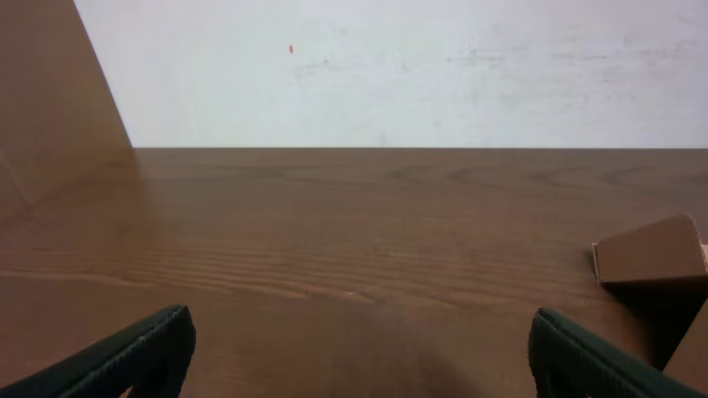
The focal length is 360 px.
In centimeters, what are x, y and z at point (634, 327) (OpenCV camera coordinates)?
(22.1, 10.2, 28.2)

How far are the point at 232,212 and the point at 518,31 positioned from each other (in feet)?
1.49

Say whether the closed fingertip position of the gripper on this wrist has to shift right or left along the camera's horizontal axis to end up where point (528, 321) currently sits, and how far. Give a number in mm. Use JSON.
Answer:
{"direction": "right", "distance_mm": 143}

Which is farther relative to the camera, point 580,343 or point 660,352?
point 660,352

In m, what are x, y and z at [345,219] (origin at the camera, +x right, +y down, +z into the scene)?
(-0.013, 0.024, 0.438)

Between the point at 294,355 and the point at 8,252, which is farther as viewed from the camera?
the point at 8,252

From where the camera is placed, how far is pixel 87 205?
1.676 feet

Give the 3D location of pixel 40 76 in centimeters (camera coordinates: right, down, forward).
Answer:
(-46.9, -18.3, 52.7)

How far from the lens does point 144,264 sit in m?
0.39

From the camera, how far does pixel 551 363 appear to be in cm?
8.3

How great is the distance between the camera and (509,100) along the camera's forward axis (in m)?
0.53

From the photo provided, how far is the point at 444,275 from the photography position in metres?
0.35

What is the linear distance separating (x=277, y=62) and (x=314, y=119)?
0.11m

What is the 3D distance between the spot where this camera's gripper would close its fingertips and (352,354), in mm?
204

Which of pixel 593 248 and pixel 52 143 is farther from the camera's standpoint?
pixel 52 143

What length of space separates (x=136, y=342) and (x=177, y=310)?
1.8cm

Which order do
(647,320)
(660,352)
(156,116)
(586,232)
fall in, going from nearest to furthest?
1. (660,352)
2. (647,320)
3. (586,232)
4. (156,116)

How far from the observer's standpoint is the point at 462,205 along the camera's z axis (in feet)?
1.47

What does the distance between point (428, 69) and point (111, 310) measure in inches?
19.29

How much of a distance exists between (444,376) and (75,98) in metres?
0.68

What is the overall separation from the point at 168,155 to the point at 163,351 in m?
0.65

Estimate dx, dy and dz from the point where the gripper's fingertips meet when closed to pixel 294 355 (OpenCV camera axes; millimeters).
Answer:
(-47, 89, 186)

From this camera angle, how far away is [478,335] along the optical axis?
28.6 centimetres

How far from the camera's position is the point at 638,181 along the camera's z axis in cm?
46.9

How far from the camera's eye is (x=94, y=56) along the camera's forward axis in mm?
606

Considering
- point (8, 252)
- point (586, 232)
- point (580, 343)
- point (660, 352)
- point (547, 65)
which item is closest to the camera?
point (580, 343)

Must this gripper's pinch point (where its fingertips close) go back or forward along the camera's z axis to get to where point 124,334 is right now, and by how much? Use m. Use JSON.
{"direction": "back", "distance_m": 0.021}
